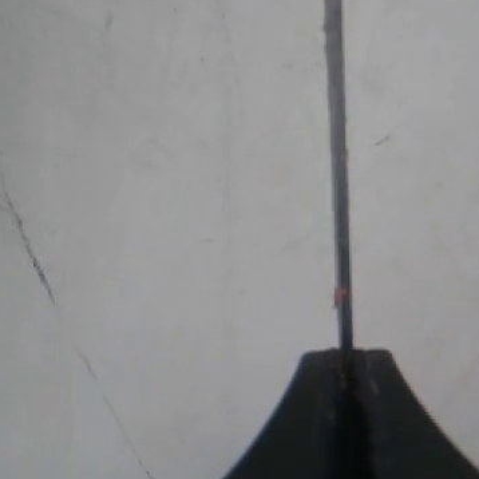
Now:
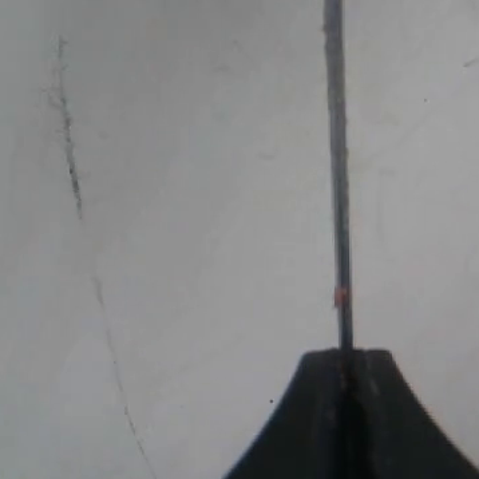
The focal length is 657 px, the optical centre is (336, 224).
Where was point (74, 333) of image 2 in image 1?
[77, 400]
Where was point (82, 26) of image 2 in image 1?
[8, 136]
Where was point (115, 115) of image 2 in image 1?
[61, 213]
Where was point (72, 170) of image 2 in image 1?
[36, 263]
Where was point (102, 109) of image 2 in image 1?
[47, 208]
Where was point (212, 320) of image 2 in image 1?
[195, 384]
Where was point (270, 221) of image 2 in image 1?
[227, 296]
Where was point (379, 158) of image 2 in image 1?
[314, 234]
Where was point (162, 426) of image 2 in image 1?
[175, 473]
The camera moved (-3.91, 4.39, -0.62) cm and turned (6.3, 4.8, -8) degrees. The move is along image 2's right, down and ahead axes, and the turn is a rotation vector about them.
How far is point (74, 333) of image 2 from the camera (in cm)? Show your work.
Same point in image 1: (77, 400)
Lens distortion: small
Corrected for the turn = (77, 400) rotated by (-6.3, -4.8, 8) degrees = (-28, 443)
Shift in y = 443 - 333 = 110 px
Pixels from centre = 443 - 224 = 219 px
Depth = (focal length * move down - pixels from centre * move ahead) / shift = (657 * 4.39 - 219 * (-0.62)) / 110 = (2884.23 - (-135.78)) / 110 = 3020.01 / 110 = 27.5 cm
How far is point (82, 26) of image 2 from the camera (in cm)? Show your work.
Same point in image 1: (8, 136)
Lens distortion: small
Corrected for the turn = (8, 136) rotated by (-6.3, -4.8, 8) degrees = (-48, 156)
Shift in x = -48 - 82 = -130 px
Pixels from centre = -48 - 336 = -384 px
Depth = (focal length * move right - pixels from centre * move ahead) / shift = (657 * (-3.91) - (-384) * (-0.62)) / (-130) = (-2568.87 - 238.08) / (-130) = -2806.95 / (-130) = 21.6 cm
